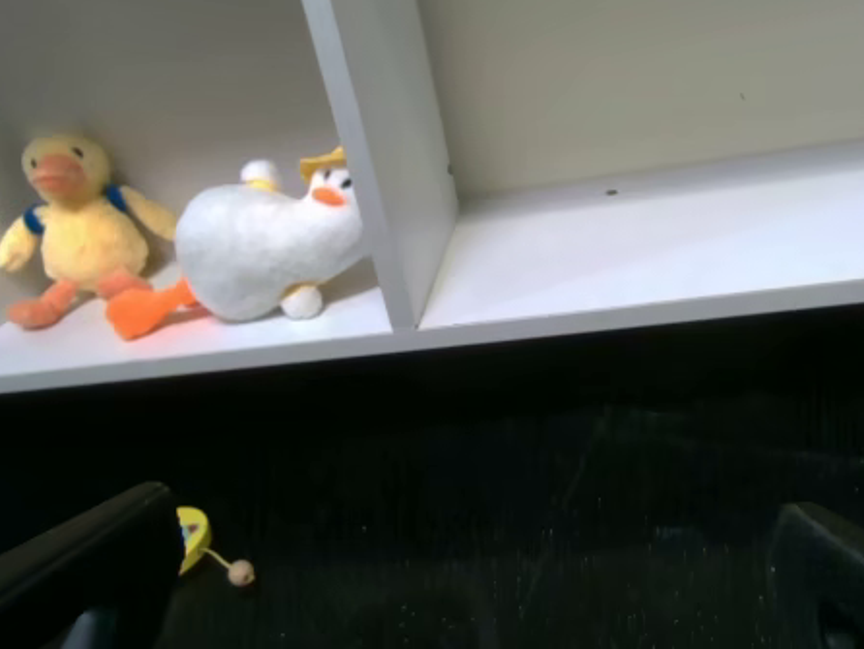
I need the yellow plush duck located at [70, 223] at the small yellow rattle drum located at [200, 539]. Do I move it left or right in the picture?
right
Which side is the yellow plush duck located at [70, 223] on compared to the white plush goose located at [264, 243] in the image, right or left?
left
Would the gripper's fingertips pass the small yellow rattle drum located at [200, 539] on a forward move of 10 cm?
Nope
